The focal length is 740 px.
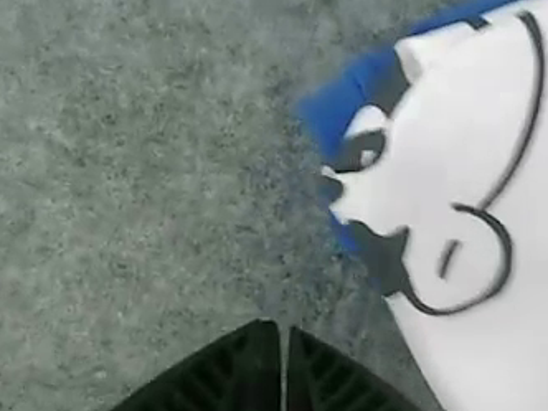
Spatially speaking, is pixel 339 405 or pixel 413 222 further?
pixel 413 222

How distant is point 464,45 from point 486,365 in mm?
78

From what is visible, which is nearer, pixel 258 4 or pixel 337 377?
pixel 337 377

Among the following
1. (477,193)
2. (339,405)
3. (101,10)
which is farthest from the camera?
(101,10)

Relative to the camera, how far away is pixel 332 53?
0.237 m

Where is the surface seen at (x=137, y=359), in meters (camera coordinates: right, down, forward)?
(-0.045, 0.051, 0.248)

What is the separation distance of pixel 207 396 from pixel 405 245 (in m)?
0.077

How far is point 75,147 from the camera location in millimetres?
240

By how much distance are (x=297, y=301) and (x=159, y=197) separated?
57 millimetres

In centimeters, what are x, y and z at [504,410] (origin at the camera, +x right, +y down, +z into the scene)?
(5.7, 5.0, 17.9)

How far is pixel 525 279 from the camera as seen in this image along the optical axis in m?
0.175

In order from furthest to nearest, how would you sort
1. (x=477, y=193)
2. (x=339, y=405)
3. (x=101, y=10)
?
(x=101, y=10) → (x=477, y=193) → (x=339, y=405)

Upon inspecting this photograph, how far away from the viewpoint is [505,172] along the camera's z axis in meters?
0.175

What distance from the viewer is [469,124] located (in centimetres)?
17.5

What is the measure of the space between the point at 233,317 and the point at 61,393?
61 millimetres

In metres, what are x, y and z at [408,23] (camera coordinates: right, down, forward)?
(0.043, -0.058, 0.235)

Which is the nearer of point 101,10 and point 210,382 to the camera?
point 210,382

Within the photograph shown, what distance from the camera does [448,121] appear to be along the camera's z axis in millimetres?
175

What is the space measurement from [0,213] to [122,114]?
0.050 metres

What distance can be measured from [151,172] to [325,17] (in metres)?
0.074

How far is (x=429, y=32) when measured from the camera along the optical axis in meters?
0.197

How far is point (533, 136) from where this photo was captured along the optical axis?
17.6 cm

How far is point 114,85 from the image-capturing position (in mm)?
237
